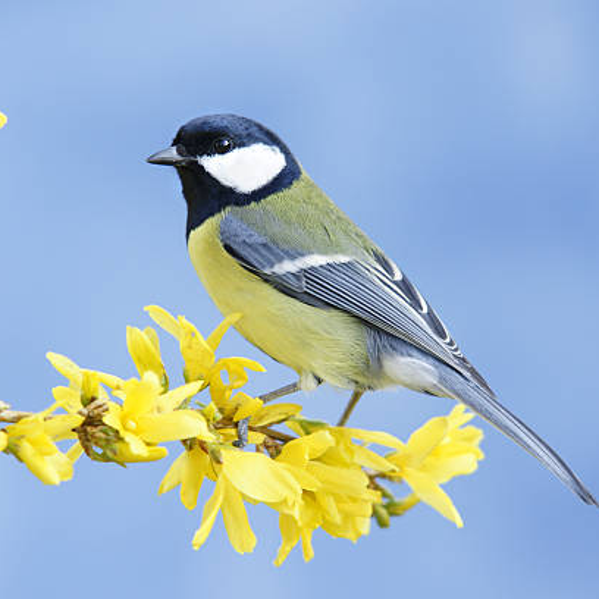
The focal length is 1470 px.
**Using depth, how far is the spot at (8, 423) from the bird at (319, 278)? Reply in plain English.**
About 5.3 inches, straight-line.

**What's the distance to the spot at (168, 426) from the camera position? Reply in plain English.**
12.3 inches, roughly.

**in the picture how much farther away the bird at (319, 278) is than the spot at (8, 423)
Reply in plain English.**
The gap is 4.4 inches.

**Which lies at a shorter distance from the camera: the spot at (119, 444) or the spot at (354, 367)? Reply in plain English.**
Looks like the spot at (119, 444).

